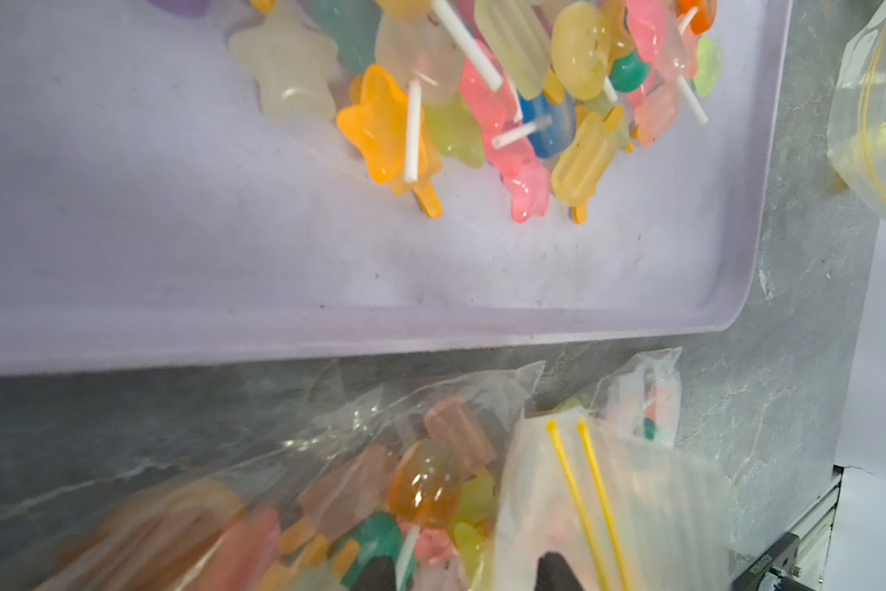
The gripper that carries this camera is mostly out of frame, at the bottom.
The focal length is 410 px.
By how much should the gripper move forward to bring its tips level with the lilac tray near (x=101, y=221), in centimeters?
Around 1.2 cm.
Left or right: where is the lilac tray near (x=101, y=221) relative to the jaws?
Left.
